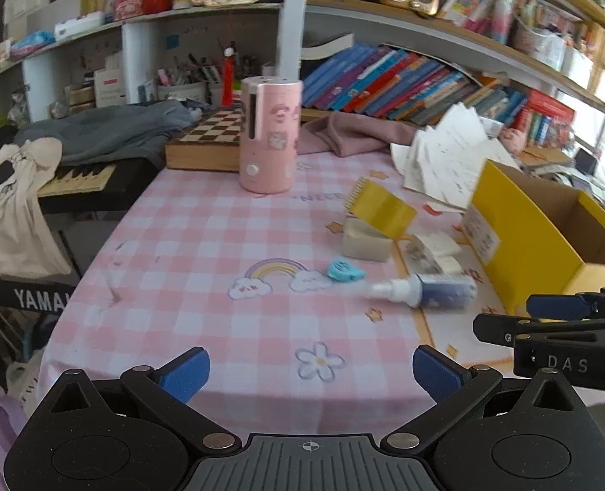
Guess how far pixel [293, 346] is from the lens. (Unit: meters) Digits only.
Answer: 0.260
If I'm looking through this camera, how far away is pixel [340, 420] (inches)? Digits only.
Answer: 8.8
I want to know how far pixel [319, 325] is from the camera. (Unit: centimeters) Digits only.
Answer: 28.1
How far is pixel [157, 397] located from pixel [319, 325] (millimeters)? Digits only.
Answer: 218
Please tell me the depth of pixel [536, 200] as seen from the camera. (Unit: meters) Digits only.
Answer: 0.393
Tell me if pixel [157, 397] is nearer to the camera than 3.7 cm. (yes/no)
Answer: No
